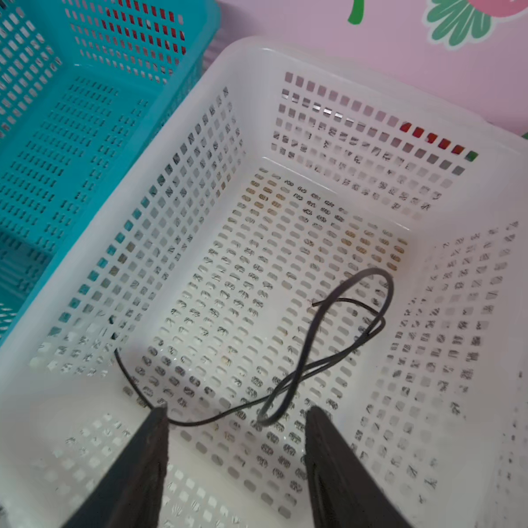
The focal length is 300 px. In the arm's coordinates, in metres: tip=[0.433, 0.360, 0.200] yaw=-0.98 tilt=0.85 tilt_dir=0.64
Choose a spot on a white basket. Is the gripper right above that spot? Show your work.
White basket: at (14, 424)
Spot straight below the gripper: (243, 398)
Offset right in the image ≈ -0.139 m
Offset up in the image ≈ -0.009 m
Image right, in the arm's axes = (cos(yaw), sin(yaw)) = (cos(-0.98), sin(-0.98)) = (0.557, -0.830)
Image up, in the arm's axes = (-sin(yaw), cos(yaw)) = (0.830, 0.557)
Move = offset right × image right + offset up × image up = -0.139 × (0.557, -0.830) + (-0.009) × (0.830, 0.557) = (-0.085, 0.110) m
Target = tip + move = (0.433, 0.360) + (-0.085, 0.110) = (0.348, 0.470) m
Length of the move = √((-0.085)² + 0.110²) = 0.139 m
Lined up (within 0.02 m)? 0.139 ≥ 0.02, so no
